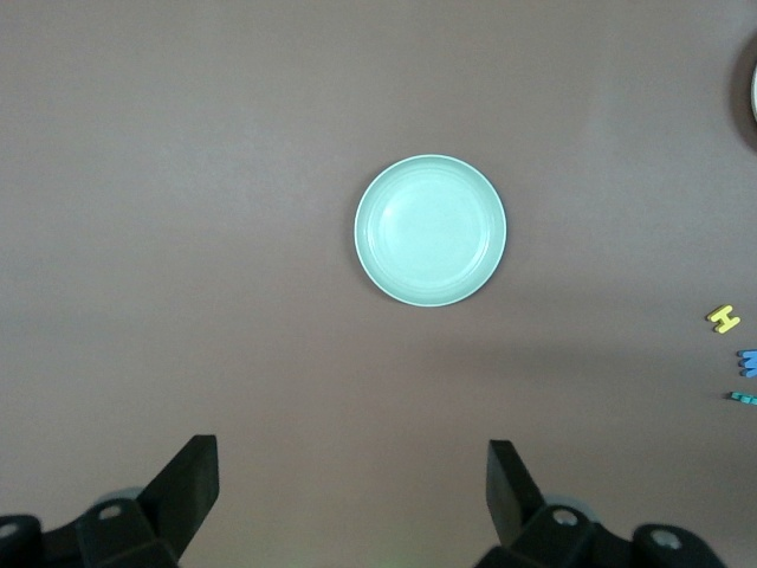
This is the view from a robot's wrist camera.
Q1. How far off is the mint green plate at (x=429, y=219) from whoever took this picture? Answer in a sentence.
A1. The depth of the mint green plate at (x=429, y=219) is 62.4 cm.

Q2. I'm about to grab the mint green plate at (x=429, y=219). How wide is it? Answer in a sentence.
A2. For the mint green plate at (x=429, y=219), the width is 20.0 cm.

